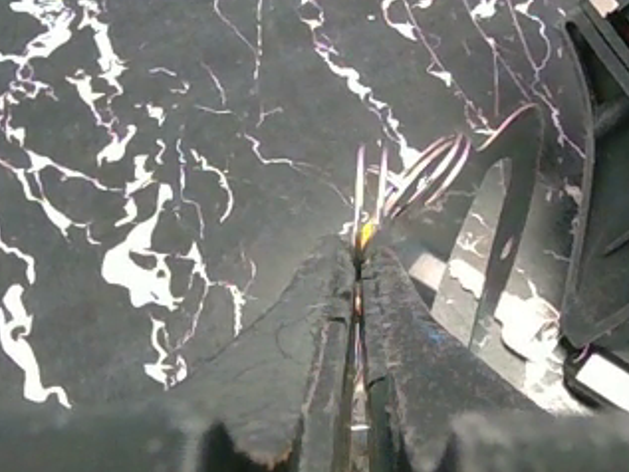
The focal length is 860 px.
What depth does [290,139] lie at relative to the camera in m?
0.388

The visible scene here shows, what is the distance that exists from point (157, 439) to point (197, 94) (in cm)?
38.0

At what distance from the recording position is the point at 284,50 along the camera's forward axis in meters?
0.411

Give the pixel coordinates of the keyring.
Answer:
[439,173]

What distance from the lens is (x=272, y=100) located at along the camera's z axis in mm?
399

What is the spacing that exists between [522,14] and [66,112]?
8.80 inches

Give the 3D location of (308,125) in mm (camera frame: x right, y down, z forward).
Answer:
(-2, -51, 390)

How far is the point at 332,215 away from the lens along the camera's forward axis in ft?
1.209

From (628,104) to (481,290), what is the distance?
97mm

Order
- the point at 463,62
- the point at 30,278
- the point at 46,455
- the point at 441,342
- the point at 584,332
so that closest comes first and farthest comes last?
1. the point at 46,455
2. the point at 441,342
3. the point at 584,332
4. the point at 30,278
5. the point at 463,62

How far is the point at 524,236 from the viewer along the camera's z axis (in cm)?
35.5

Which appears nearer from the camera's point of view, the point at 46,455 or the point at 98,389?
the point at 46,455

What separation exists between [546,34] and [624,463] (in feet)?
1.300

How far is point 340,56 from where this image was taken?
40.7 centimetres

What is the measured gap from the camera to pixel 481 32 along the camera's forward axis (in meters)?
0.404

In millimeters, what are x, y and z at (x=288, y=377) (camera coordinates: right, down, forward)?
(-2, 14, 87)

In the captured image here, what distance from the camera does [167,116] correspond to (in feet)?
1.313

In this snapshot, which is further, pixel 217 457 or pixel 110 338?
pixel 110 338
